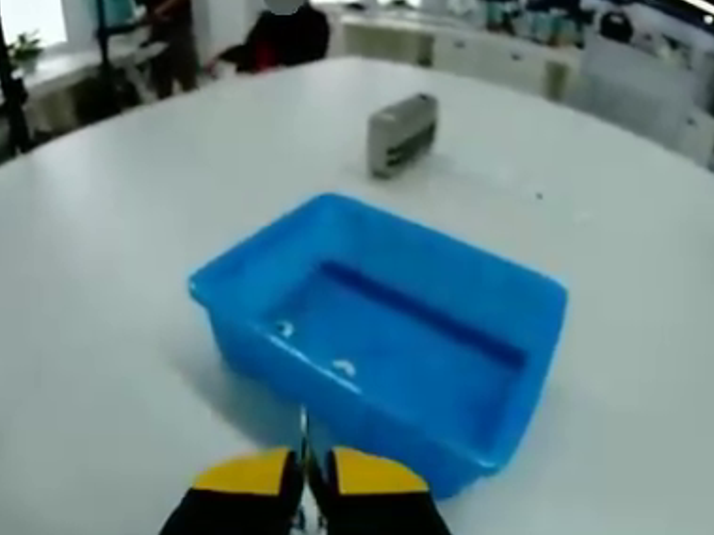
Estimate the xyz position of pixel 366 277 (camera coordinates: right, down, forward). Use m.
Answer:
(0.007, 0.007, 0.274)

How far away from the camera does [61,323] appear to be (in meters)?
0.22

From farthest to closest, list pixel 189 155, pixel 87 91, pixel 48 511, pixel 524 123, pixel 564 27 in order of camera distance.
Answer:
pixel 564 27 → pixel 87 91 → pixel 524 123 → pixel 189 155 → pixel 48 511

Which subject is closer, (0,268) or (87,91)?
(0,268)

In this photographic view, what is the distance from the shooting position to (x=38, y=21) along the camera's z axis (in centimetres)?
205.4

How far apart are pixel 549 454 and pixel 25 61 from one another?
117.94 inches

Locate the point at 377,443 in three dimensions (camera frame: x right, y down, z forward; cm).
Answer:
(1.1, 7.9, 16.6)

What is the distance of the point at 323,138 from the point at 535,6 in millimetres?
5077

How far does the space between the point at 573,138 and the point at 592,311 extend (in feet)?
1.52

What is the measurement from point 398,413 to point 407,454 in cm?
3.0

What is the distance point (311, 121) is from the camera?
21.73 inches

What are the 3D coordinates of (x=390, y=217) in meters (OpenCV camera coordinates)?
(0.022, -0.031, 0.249)

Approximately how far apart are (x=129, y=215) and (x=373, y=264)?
0.24 metres

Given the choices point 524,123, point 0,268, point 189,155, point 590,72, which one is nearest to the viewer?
point 0,268

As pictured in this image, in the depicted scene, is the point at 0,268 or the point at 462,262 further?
the point at 0,268

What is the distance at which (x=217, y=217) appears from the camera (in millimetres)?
335

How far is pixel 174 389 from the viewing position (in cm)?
19.7

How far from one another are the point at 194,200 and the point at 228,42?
3.35m

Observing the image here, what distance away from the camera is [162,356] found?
0.698 feet

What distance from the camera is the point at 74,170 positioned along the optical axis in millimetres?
419

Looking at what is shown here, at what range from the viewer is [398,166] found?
410 mm

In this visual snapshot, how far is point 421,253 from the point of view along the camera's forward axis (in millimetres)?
246
